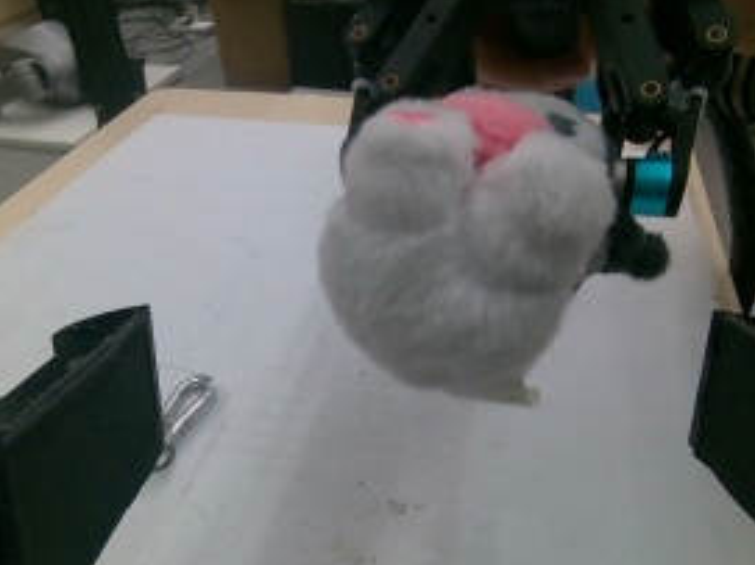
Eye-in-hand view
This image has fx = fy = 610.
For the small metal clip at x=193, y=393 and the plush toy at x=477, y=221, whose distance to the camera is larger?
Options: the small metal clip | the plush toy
the small metal clip
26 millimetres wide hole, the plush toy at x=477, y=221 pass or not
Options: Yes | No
No
